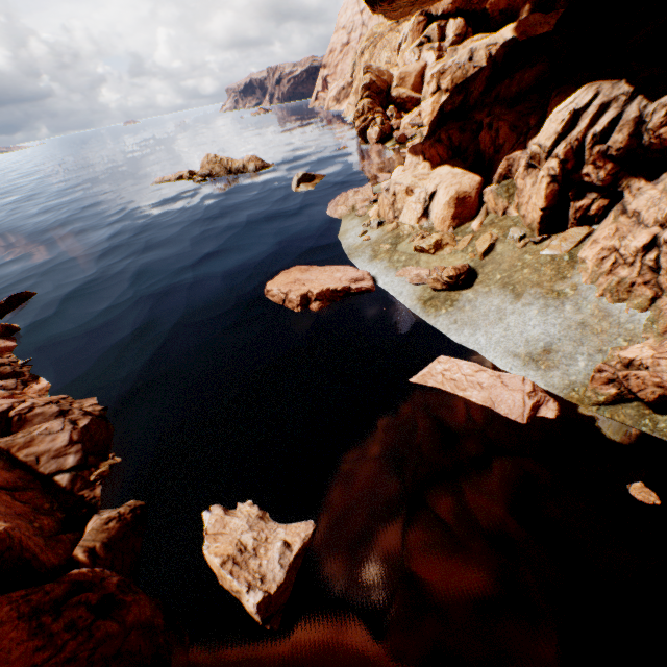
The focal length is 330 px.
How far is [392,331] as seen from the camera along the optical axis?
42.2 feet

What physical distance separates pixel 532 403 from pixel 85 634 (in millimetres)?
10450

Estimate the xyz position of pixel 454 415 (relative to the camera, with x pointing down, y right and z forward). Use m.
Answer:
(2.33, 3.46, 9.50)

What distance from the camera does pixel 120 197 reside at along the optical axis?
1671 inches

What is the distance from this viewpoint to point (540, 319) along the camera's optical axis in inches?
423

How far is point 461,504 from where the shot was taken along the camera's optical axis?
764 centimetres

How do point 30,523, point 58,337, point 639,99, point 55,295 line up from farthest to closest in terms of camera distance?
point 55,295
point 58,337
point 639,99
point 30,523

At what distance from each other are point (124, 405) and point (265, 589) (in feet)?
28.2

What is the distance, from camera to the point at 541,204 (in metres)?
11.4

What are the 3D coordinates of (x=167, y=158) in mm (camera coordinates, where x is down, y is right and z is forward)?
(-34580, -32928, 66062)

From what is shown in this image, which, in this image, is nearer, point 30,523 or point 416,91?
point 30,523

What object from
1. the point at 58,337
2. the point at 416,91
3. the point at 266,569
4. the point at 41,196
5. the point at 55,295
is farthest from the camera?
the point at 41,196

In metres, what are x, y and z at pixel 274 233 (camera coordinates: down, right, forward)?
(-6.99, -4.13, 23.41)

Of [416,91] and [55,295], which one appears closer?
[55,295]

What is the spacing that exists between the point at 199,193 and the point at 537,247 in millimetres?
35777

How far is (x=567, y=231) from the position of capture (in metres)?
11.5

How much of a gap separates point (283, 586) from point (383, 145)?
46.6 metres

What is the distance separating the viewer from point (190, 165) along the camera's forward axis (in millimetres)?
54812

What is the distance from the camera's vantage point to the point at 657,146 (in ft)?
30.7

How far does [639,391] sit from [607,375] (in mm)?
744

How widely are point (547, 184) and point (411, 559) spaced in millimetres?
11862

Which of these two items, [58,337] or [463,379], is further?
[58,337]

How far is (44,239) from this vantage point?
105ft
